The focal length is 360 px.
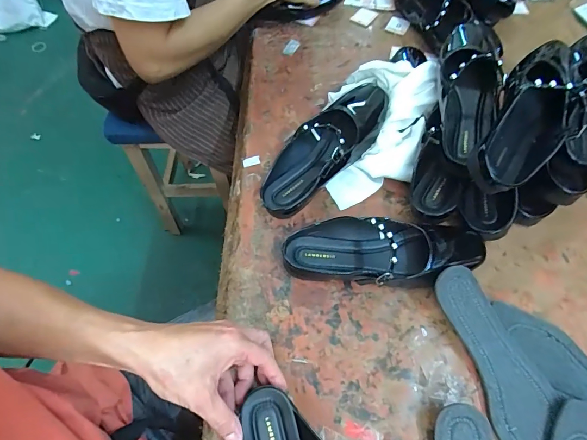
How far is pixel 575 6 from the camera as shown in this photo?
0.720 meters

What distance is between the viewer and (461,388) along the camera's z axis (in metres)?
0.399

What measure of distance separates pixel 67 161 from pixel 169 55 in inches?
53.49

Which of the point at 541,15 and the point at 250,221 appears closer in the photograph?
the point at 250,221

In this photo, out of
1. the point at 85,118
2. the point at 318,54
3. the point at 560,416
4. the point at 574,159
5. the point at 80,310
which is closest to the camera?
the point at 80,310

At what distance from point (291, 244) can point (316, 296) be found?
0.072 m

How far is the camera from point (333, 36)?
0.682m

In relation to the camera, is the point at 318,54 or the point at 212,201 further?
the point at 212,201

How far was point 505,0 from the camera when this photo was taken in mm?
607

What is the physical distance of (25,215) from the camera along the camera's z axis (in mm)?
1583

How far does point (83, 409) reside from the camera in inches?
13.41

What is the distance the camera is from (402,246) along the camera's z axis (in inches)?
18.49

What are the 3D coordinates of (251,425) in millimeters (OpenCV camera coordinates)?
(-42, 204, 362)

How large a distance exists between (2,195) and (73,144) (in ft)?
1.182

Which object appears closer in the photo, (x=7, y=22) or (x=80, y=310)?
(x=80, y=310)

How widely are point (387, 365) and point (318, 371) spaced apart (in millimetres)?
78

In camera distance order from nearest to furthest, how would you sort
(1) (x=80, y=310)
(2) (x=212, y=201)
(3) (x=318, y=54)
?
(1) (x=80, y=310) → (3) (x=318, y=54) → (2) (x=212, y=201)

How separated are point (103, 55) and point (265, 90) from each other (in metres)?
0.299

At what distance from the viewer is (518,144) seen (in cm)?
42.5

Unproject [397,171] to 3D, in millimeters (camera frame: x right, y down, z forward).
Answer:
(144, -67, 505)

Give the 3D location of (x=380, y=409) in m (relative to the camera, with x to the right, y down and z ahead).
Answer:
(0.092, 0.202, 0.389)

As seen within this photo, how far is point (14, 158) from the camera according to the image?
154.8 centimetres

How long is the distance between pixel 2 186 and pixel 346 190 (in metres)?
1.685
